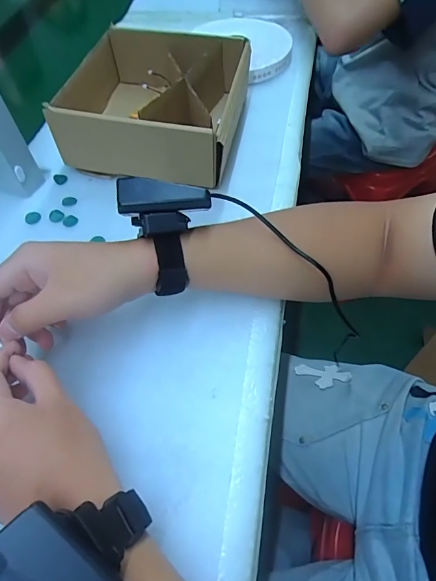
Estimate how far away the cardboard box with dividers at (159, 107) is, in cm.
46.4
